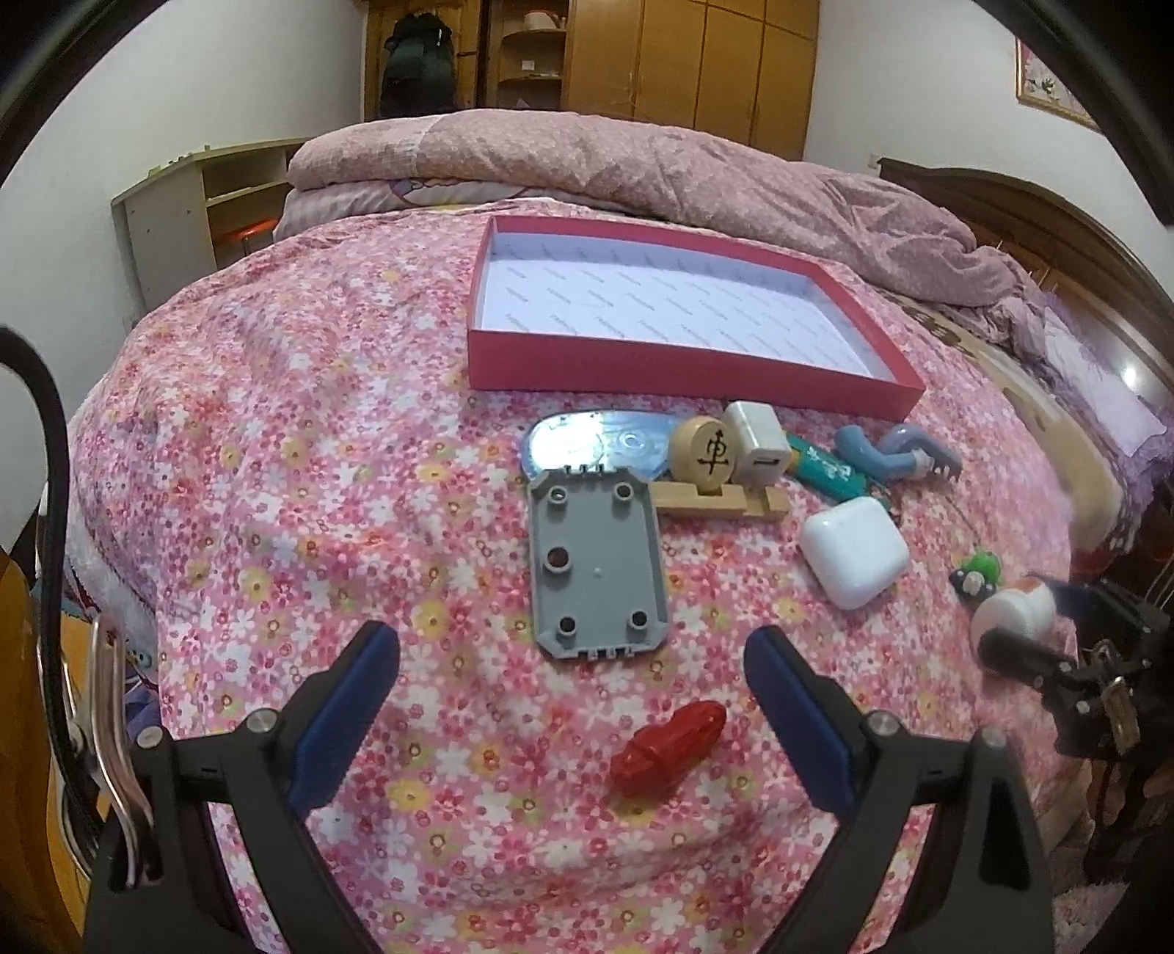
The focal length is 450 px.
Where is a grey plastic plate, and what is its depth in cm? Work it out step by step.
Position in the image: (596, 577)
Edge pixels: (585, 468), (605, 657)
Apparent span = √((605 − 585)² + (657 − 468)²) = 190 px
Actual span ≈ 6.6 cm
Distance = focal length × actual span ÷ apparent span = 450 × 6.6 ÷ 190 = 15.6 cm
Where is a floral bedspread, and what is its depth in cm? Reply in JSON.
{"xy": [291, 461], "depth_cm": 15.9}
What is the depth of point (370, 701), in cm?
9.1
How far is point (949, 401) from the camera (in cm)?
25.3
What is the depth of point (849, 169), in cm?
171.9
